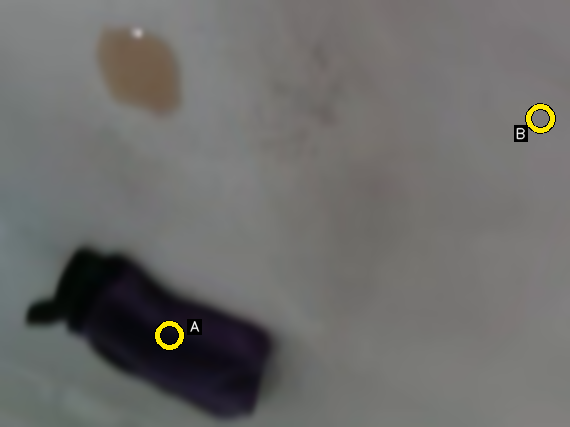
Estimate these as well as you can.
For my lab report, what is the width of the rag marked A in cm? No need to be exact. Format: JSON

{"result_cm": 5}

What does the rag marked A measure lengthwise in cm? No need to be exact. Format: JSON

{"result_cm": 13}

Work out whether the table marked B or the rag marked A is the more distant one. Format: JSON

{"result": "rag"}

